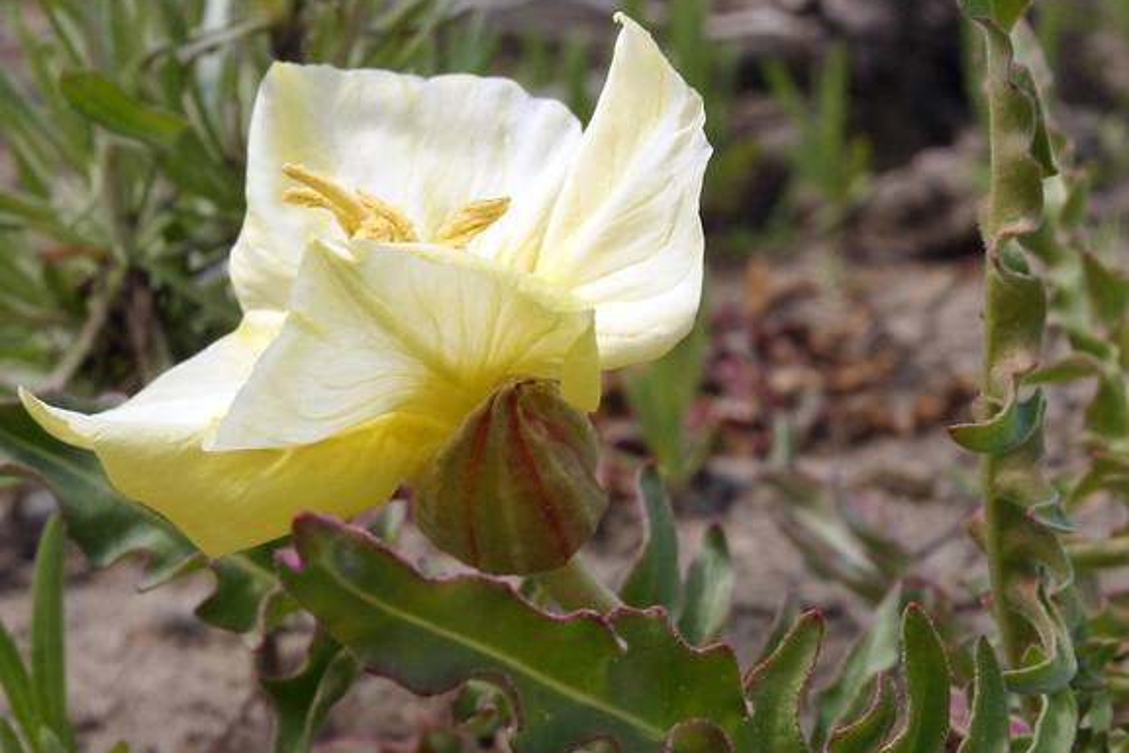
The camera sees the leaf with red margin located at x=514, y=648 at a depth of 193 mm.
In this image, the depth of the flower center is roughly 207 mm.
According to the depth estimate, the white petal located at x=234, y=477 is 190 mm from the camera.
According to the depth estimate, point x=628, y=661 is 198 mm from the camera.
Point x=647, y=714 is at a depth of 200 mm.
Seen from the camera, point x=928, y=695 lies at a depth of 208 mm.
